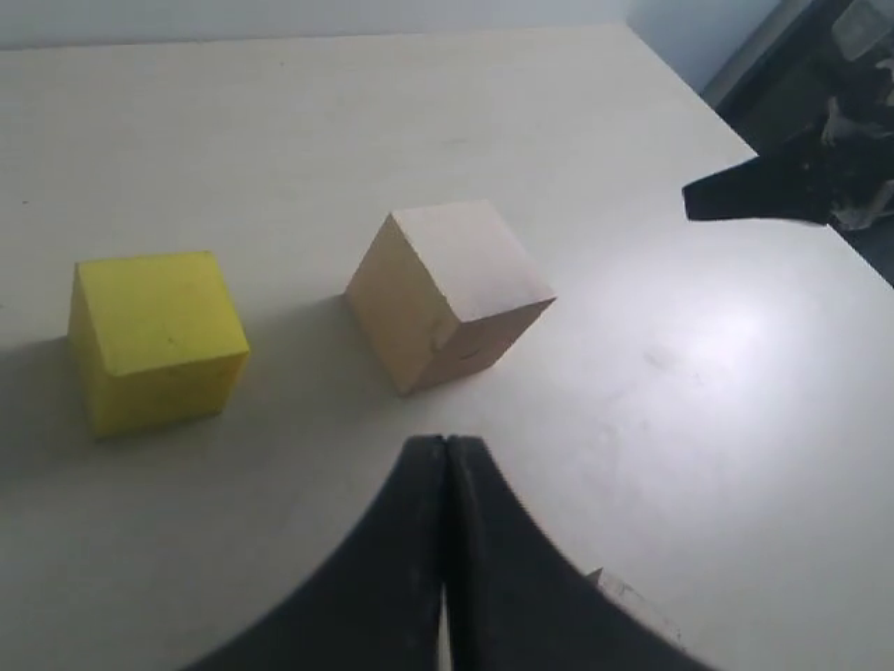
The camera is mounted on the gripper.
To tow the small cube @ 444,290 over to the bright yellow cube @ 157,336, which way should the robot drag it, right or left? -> Left
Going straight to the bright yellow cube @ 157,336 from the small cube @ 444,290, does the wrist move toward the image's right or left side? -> Left
